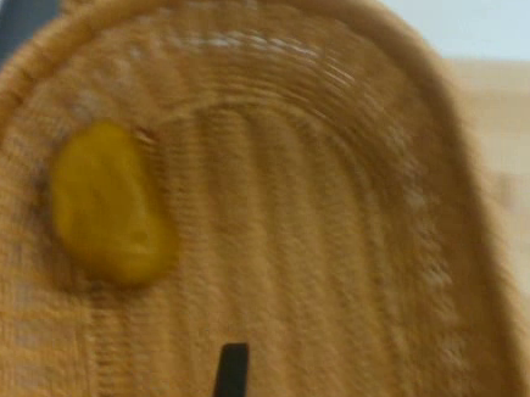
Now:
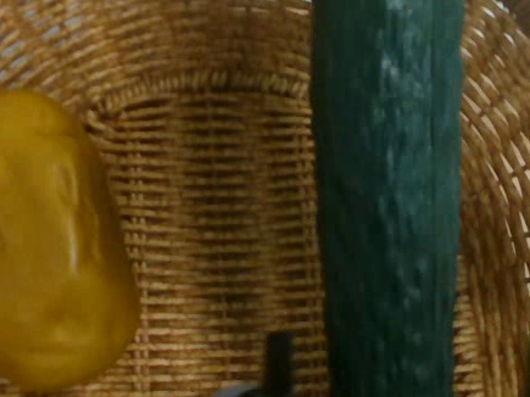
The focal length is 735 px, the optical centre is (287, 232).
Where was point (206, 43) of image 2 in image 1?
[205, 81]
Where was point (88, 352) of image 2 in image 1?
[154, 258]
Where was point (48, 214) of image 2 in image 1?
[124, 184]
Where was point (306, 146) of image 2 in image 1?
[271, 136]
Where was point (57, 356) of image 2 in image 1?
[138, 260]
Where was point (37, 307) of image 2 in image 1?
[124, 234]
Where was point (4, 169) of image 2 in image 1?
[98, 163]
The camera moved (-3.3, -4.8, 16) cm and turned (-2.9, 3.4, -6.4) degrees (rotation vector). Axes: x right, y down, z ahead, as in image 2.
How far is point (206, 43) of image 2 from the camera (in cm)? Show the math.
Same point in image 1: (205, 81)
Lens distortion: small
Without the rotation = (205, 81) rotated by (2.9, -3.4, 6.4) degrees = (179, 30)
Disparity in x = 179 - 206 = -27 px
Pixels from centre = 179 - 287 = -108 px
Depth = (focal length · move right - pixels from centre · move ahead) / disparity = (735 · (-3.3) - (-108) · 16) / (-27) = (-2425.5 - (-1728)) / (-27) = -697.5 / (-27) = 25.8 cm
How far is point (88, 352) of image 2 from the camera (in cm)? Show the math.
Same point in image 1: (154, 258)
Lens distortion: small
Without the rotation = (154, 258) rotated by (2.9, -3.4, 6.4) degrees = (108, 203)
Disparity in y = 203 - 352 = -149 px
Pixels from centre = 203 - 232 = -29 px
Depth = (focal length · move down - pixels from centre · move ahead) / disparity = (735 · (-4.8) - (-29) · 16) / (-149) = (-3528 - (-464)) / (-149) = -3064 / (-149) = 20.6 cm
